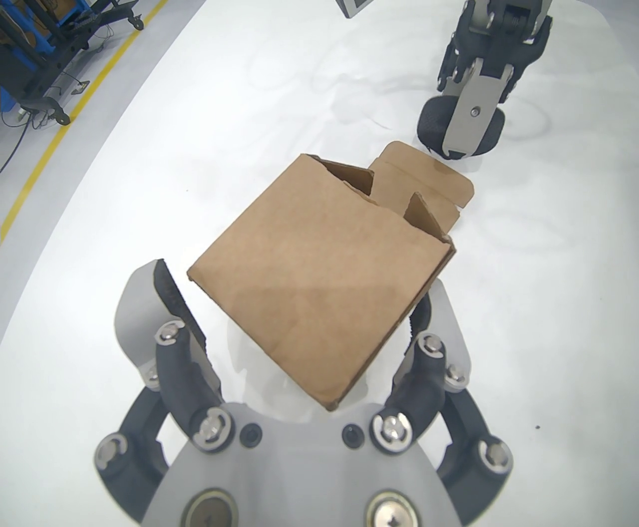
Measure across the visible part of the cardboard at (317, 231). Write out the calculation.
Physical span ~ 8.1 cm
Endpoints: (265, 190), (412, 306)
Span in pixels = sqrt((412 - 265)**2 + (306 - 190)**2) = 187 px
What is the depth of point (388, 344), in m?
0.159
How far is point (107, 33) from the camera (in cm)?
169.5
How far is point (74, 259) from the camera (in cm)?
20.9
